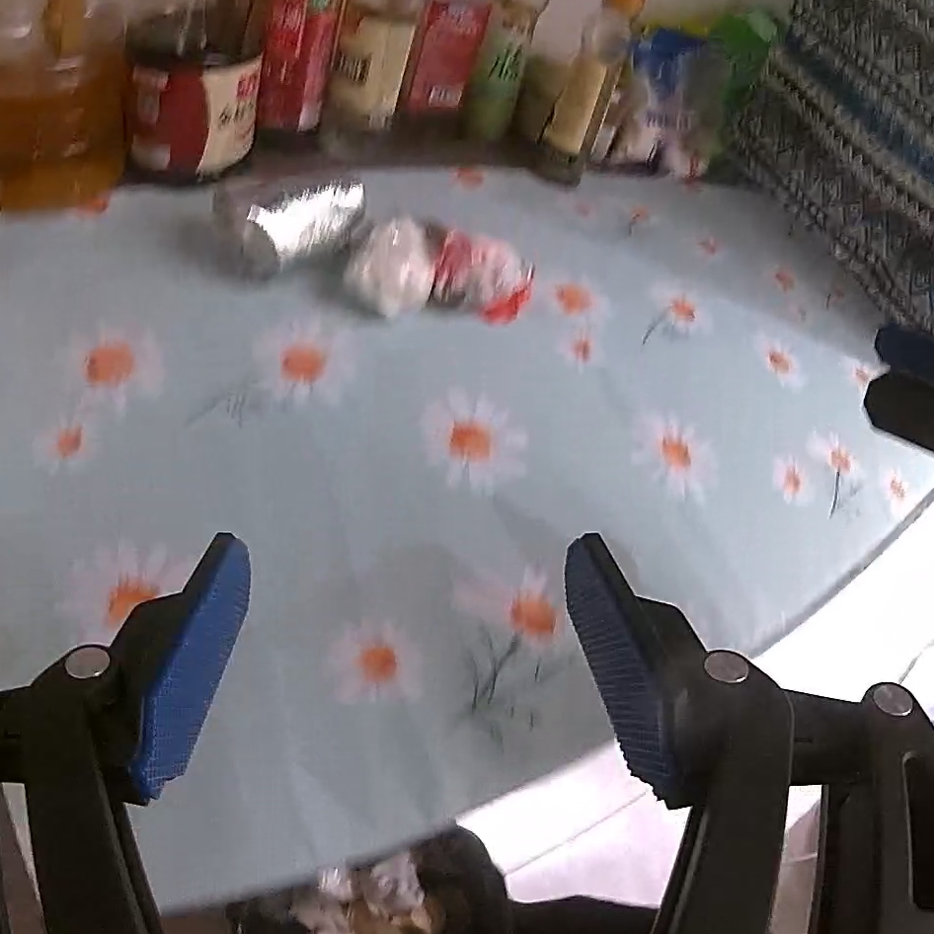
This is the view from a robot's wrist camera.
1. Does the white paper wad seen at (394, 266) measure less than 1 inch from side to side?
no
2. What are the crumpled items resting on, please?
A pale blue floral tablecloth
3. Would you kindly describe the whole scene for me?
A gripper with two blue-padded jaws is held over a table covered with a pale blue floral cloth. A shiny silver item, a white crumpled wad and a red-and-white crumpled piece lie in a row on it. Bottles, jars and packages are lined up along the back, with a patterned fabric at the right.
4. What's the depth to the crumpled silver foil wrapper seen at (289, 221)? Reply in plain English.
13 inches from the camera.
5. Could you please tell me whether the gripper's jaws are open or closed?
They are open.
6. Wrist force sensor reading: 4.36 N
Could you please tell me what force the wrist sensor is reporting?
4.36 N
